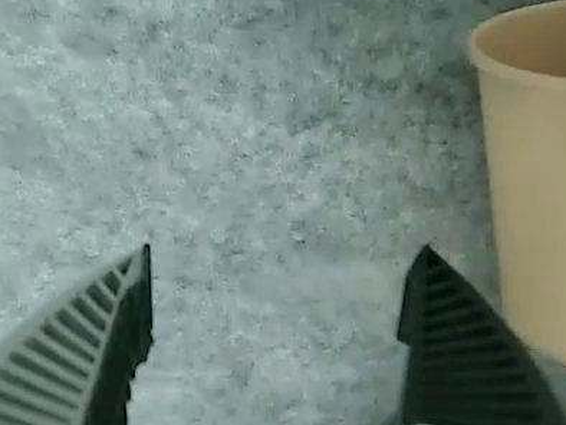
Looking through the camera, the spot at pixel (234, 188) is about 20.3 cm away.
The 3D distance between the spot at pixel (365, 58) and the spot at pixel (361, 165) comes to 3.3 cm.
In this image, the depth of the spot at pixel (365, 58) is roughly 18.8 cm.
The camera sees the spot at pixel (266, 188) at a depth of 20.4 cm.
